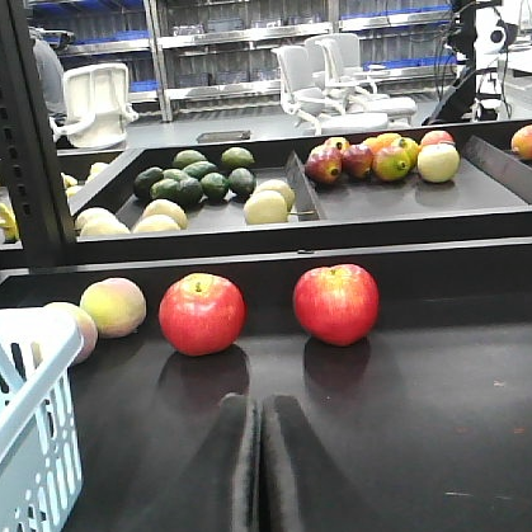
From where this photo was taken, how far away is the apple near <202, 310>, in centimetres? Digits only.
69.4
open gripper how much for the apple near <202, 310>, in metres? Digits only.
0.099
